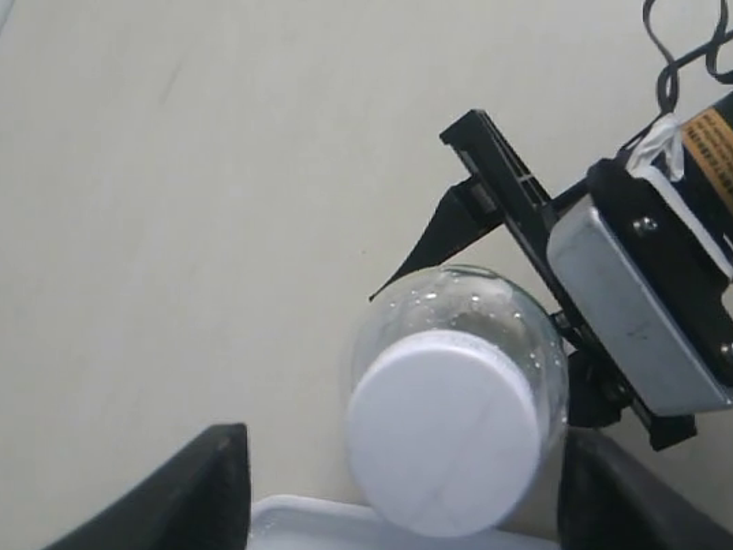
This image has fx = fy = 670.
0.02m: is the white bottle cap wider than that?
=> Yep
